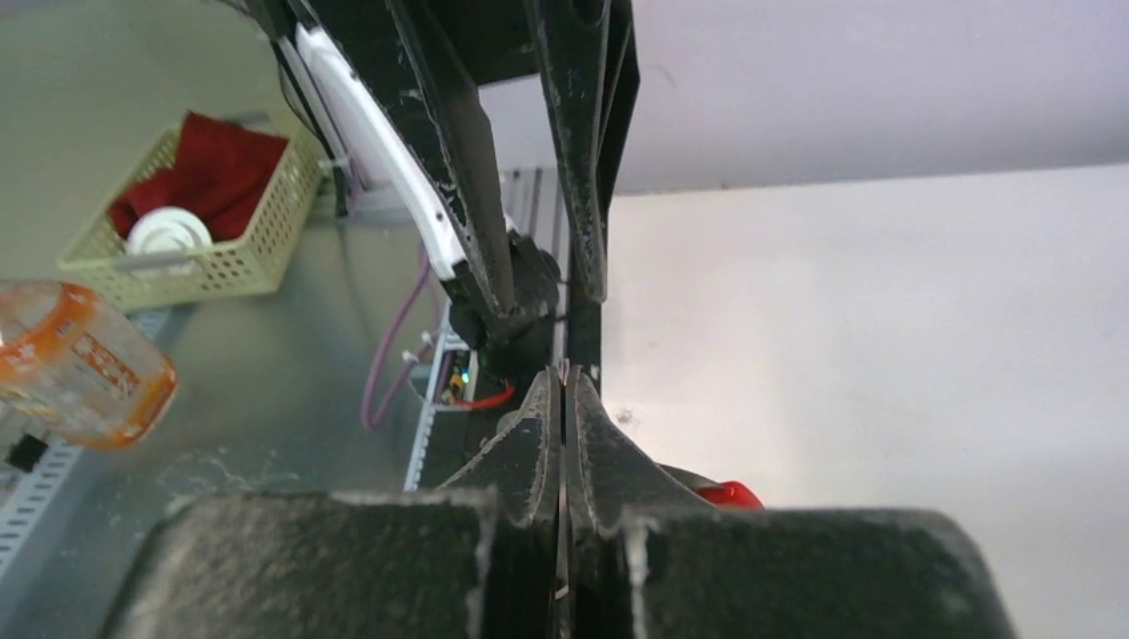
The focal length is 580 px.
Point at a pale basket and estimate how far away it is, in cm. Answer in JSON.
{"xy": [237, 266], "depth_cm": 61.8}
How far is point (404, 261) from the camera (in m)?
0.671
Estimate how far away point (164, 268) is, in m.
0.613
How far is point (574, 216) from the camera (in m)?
0.153
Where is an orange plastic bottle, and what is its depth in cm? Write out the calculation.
Position in the image: (88, 376)
Opposite edges: (41, 418), (108, 302)
Size in pixels = sqrt((108 - 41)^2 + (418 - 302)^2) = 134 px
Physical size: about 10.8 cm
Depth = focal length * physical size / size in pixels = 580 * 10.8 / 134 = 46.7 cm
